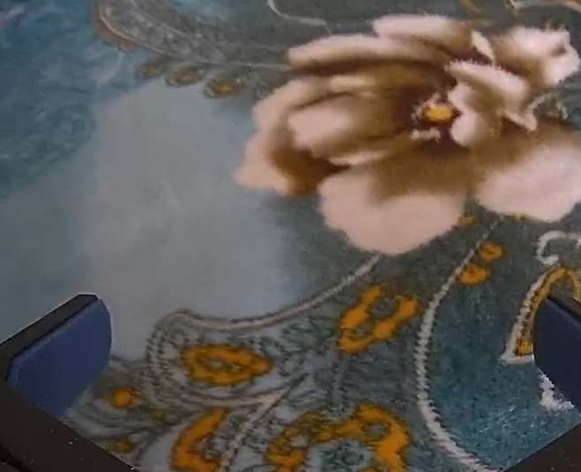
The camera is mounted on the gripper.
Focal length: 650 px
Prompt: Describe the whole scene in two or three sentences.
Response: A soft-looking teal and blue-grey textile fills the view, decorated with a large cream and brown flower and swirling paisley-like patterns with orange-yellow accents. Two dark gripper fingers with blue pads reach in from the lower left and right edges, with nothing held between them.

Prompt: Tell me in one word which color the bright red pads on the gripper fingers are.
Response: Blue

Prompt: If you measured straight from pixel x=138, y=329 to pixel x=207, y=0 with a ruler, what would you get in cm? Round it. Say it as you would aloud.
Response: Twenty-four centimetres

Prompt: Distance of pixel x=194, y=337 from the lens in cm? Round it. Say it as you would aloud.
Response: Twenty-one centimetres

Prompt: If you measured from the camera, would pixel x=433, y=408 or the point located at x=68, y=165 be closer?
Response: Pixel x=433, y=408

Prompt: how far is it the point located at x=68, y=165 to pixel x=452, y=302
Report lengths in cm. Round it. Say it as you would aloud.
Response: Eighteen centimetres

